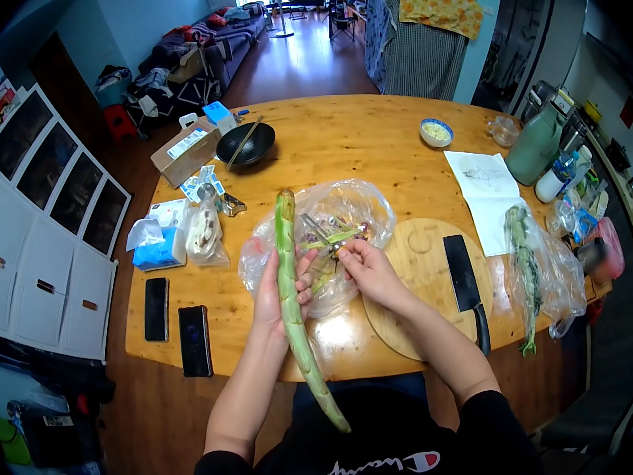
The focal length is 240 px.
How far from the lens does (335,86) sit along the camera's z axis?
2.27 metres

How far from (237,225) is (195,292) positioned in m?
0.20

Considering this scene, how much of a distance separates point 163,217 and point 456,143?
0.93 m

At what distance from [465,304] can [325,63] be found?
303.2 centimetres

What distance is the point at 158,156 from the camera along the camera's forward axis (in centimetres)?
62.5

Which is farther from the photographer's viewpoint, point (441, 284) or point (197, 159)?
point (197, 159)

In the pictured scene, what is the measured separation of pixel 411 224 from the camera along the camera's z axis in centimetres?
55.0

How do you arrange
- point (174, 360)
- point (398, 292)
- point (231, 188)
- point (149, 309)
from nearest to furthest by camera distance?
point (398, 292) < point (174, 360) < point (149, 309) < point (231, 188)

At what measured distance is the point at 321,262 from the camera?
20.87 inches

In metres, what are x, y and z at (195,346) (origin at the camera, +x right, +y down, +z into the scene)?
(-0.269, 0.241, 0.453)

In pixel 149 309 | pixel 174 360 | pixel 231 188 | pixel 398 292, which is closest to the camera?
pixel 398 292

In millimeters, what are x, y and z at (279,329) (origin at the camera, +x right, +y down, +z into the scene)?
(-54, 135, 337)

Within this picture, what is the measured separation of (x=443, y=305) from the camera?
0.46m

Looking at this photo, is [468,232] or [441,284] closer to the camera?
[441,284]

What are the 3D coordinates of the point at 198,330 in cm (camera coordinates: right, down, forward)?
(-26.2, 20.7, 46.9)

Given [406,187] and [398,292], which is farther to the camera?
[406,187]

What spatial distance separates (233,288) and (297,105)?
0.68 meters

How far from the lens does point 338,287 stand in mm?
485

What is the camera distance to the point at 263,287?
1.106ft

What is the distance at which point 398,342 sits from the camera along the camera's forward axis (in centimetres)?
43.6

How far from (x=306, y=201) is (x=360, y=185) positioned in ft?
0.41

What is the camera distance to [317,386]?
0.874 feet

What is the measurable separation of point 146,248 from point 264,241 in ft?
0.98
